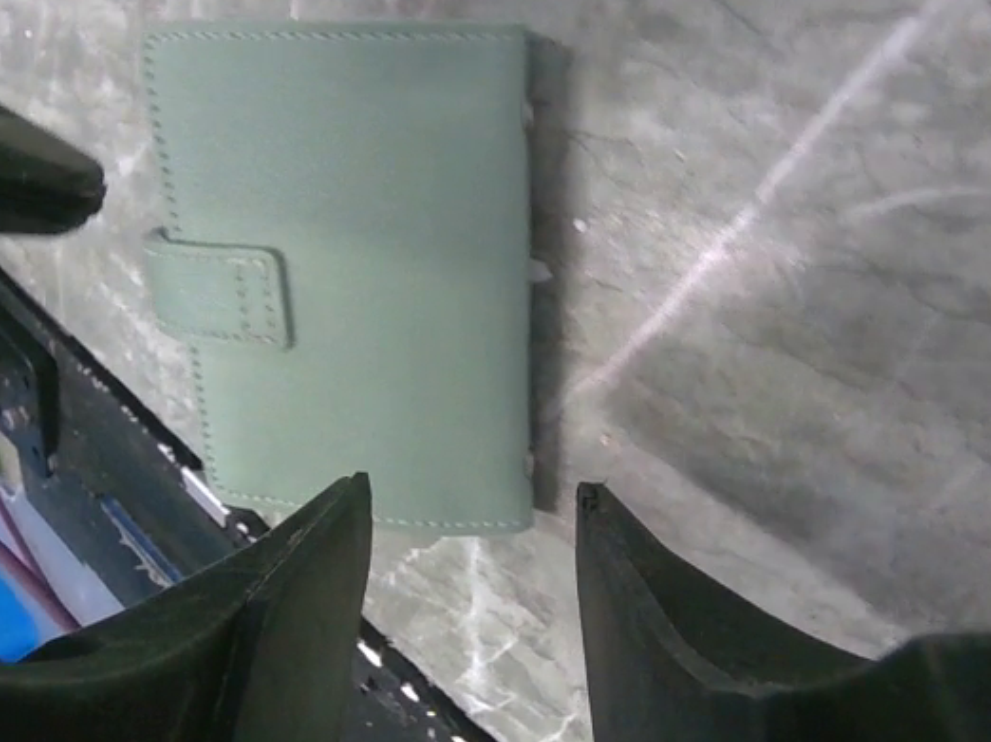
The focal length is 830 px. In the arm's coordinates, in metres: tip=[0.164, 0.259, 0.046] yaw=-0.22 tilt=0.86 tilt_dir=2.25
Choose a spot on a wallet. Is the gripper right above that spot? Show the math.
Wallet: at (336, 255)
Where the gripper would land: (587, 435)
Error right in the image ~ -0.039 m
Error up in the image ~ 0.037 m
Image right, in the arm's axes = (cos(yaw), sin(yaw)) = (cos(-0.22), sin(-0.22)) = (0.976, -0.218)
Image up, in the arm's axes = (-sin(yaw), cos(yaw)) = (0.218, 0.976)
Move = error right * image right + error up * image up = -0.039 * (0.976, -0.218) + 0.037 * (0.218, 0.976) = (-0.030, 0.045) m
Goal = tip + move = (0.164, 0.259) + (-0.030, 0.045) = (0.134, 0.304) m
Distance to move = sqrt((-0.030)**2 + 0.045**2) = 0.054 m
Lined up (within 0.02 m)? 0.054 >= 0.02, so no
